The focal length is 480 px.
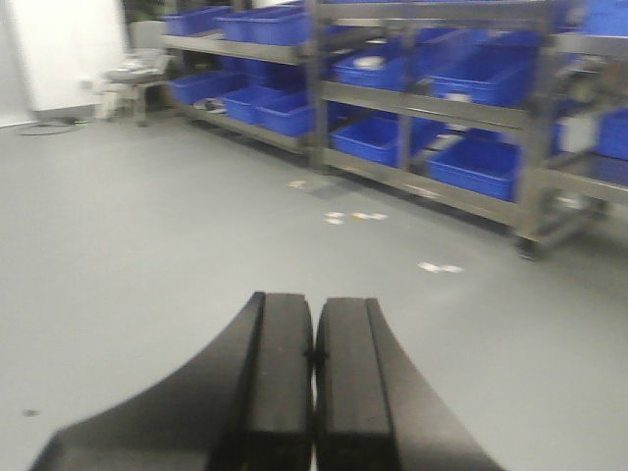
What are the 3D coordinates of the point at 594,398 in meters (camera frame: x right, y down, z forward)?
(0.770, 0.489, 1.288)

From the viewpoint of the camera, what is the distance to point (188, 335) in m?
1.59

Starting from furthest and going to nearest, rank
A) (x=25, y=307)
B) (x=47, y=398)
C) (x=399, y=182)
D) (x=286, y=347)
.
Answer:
1. (x=399, y=182)
2. (x=25, y=307)
3. (x=47, y=398)
4. (x=286, y=347)

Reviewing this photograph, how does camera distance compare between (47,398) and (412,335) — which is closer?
(47,398)

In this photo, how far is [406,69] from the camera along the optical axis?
7.650 feet

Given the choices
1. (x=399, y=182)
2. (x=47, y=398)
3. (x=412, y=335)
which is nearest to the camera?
(x=47, y=398)

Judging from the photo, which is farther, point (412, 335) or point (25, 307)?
point (25, 307)

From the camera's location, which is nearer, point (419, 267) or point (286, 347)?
point (286, 347)

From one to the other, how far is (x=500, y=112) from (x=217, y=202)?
4.725 feet

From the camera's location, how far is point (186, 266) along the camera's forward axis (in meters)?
2.00

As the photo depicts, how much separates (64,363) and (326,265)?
0.98 m

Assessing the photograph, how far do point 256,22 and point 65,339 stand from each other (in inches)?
85.15

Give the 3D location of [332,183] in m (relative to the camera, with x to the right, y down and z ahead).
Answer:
(0.170, -0.172, 2.771)

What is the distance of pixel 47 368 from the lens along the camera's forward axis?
58.19 inches

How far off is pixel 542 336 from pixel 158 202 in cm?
192.8

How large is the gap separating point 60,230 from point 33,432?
4.274 feet

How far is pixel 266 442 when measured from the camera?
0.257ft

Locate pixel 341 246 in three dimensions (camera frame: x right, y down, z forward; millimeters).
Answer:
(172, 143, 2104)

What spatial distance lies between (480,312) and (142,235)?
1.51m

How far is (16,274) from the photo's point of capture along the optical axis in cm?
200.4

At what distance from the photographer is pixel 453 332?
1.56m

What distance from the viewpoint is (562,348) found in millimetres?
1467

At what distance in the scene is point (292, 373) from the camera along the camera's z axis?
94 mm
